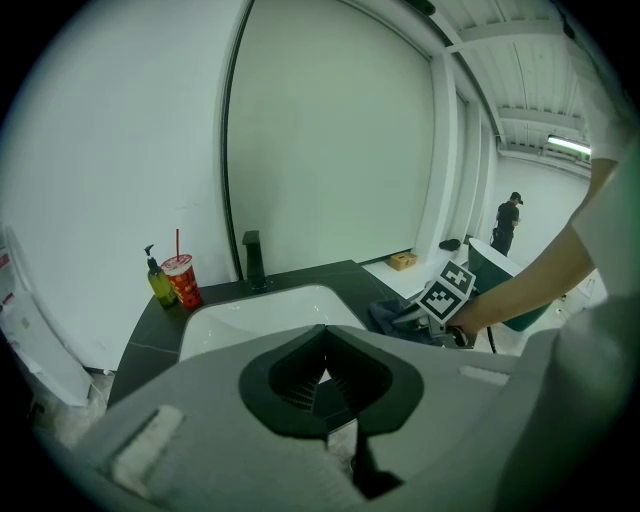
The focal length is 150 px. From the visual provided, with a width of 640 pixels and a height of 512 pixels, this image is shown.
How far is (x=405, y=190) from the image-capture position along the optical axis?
3.267ft

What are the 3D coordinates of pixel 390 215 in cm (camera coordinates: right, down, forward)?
(50.4, -26.7, 102.0)

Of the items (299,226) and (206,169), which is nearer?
(206,169)

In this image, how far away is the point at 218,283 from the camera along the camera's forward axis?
0.54 m

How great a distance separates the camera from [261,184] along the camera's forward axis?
0.59 m

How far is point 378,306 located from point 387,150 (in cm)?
93.5

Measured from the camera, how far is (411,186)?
1.01 meters

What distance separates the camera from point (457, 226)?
5.171 feet

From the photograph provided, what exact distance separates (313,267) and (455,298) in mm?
468

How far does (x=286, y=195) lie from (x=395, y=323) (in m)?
0.65

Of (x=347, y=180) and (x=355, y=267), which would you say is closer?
(x=355, y=267)

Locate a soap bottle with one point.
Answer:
[161,283]

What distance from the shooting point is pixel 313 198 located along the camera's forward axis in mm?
727

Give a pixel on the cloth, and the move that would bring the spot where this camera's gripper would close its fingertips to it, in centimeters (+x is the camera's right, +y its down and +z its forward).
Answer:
(395, 319), offset (16.8, 10.6, 20.8)

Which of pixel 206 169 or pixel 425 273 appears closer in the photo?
pixel 206 169

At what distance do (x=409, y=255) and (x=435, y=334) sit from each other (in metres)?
1.22

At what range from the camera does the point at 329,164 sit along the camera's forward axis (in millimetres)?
689

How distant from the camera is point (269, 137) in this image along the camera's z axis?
1.728 ft

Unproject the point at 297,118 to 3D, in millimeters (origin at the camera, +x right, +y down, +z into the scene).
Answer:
(-104, -595, 535)
